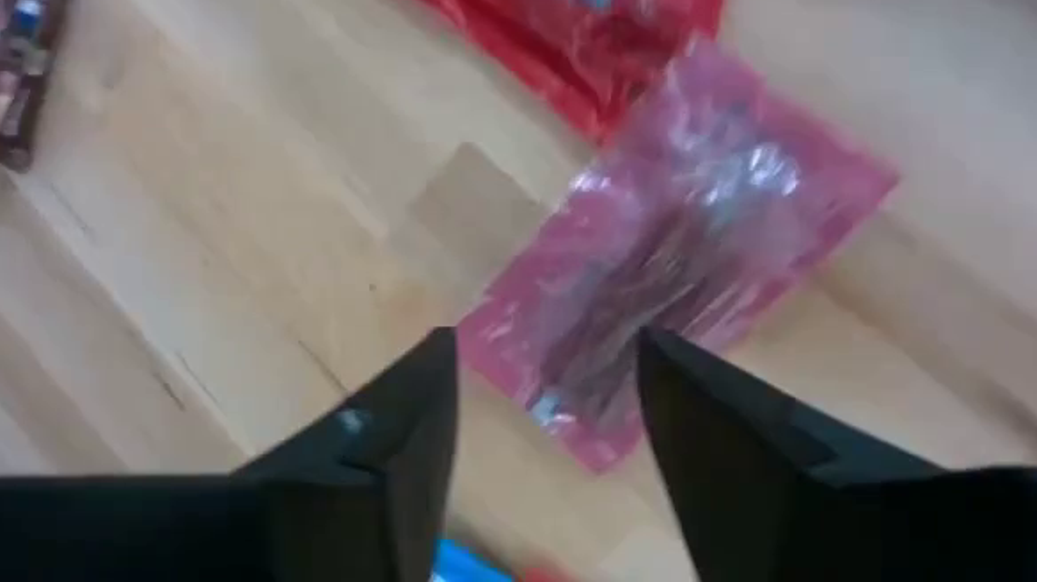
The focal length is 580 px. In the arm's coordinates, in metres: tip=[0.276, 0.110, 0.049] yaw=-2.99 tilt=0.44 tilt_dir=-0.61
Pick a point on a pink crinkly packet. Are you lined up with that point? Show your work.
Pink crinkly packet: at (680, 272)
Where the gripper would land: (613, 314)
Error right in the image ≈ 0.018 m
Error up in the image ≈ 0.012 m
Image right, in the arm's axes = (cos(yaw), sin(yaw)) = (cos(-2.99), sin(-2.99)) = (-0.989, -0.151)
Image up, in the arm's axes = (-sin(yaw), cos(yaw)) = (0.151, -0.989)
Move = error right × image right + error up × image up = 0.018 × (-0.989, -0.151) + 0.012 × (0.151, -0.989) = (-0.016, -0.015) m
Target = tip + move = (0.276, 0.110) + (-0.016, -0.015) = (0.260, 0.095) m
Length of the move = √((-0.016)² + (-0.015)²) = 0.022 m
Lined up (within 0.02 m)? 0.022 ≥ 0.02, so no
